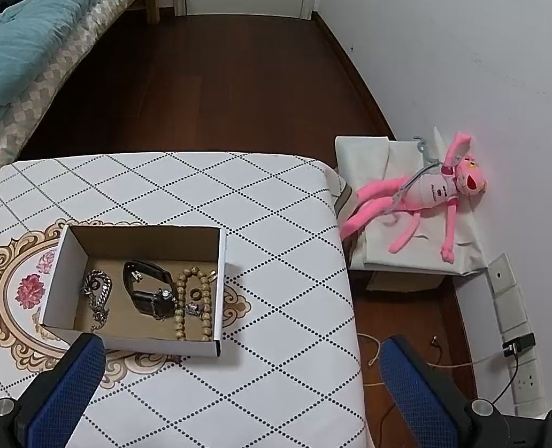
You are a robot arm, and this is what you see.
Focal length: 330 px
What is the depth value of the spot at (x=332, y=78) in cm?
Approx. 150.2 cm
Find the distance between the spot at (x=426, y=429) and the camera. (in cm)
Approx. 7.1 cm
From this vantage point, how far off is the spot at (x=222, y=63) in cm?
Approx. 146.2 cm
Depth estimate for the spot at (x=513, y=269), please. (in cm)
Approx. 59.4 cm
